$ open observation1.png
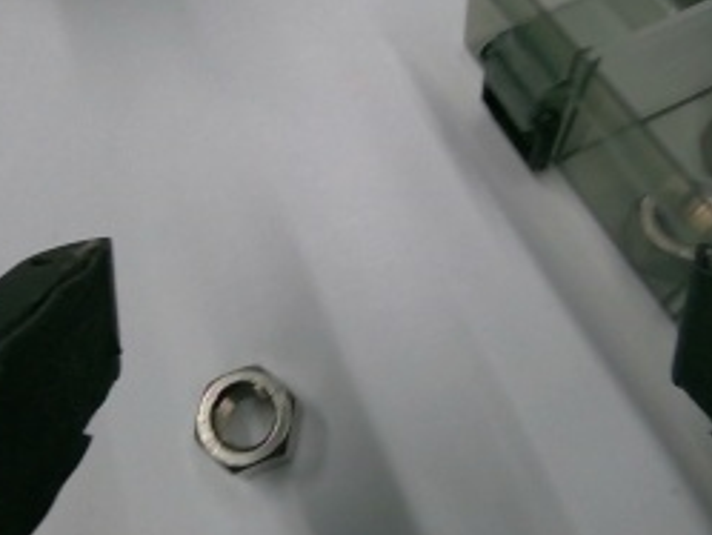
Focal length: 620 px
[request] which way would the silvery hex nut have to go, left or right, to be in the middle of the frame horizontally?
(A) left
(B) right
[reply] B
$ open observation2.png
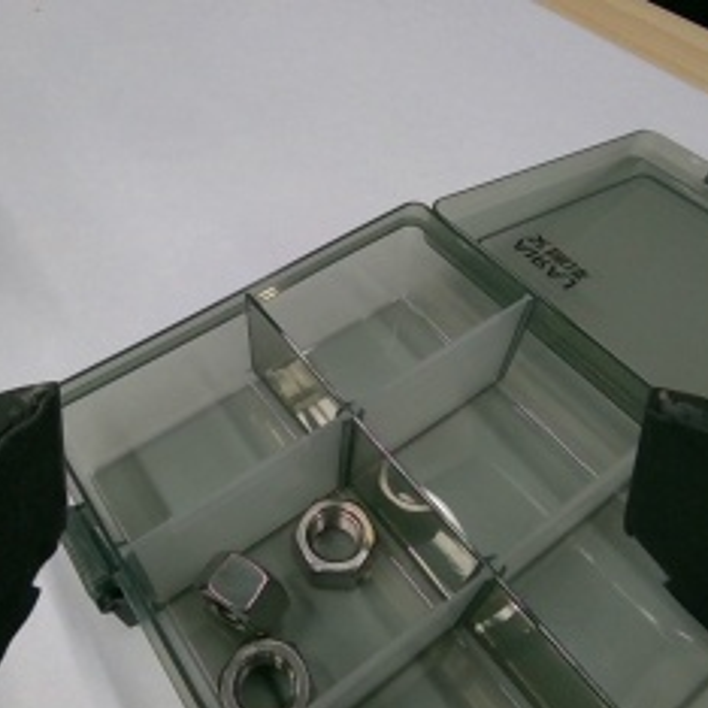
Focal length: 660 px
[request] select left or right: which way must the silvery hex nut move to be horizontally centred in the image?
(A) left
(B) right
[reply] B
